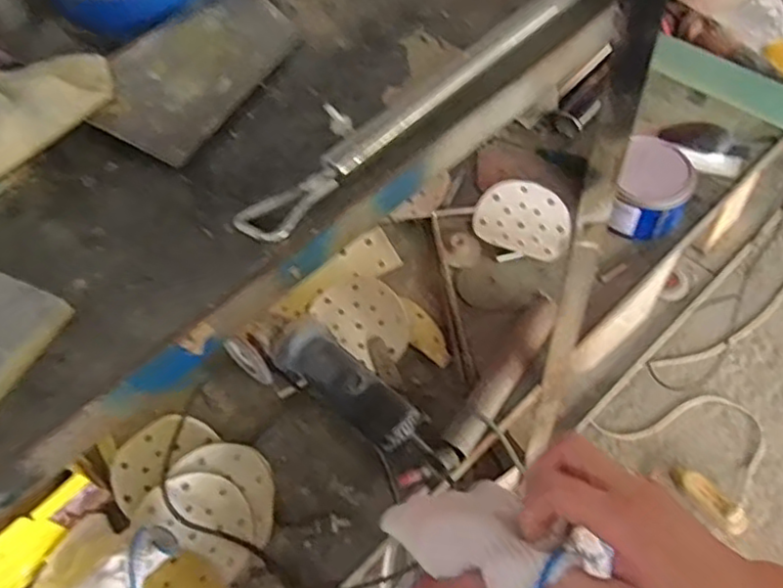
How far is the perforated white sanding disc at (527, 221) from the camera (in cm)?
99.7
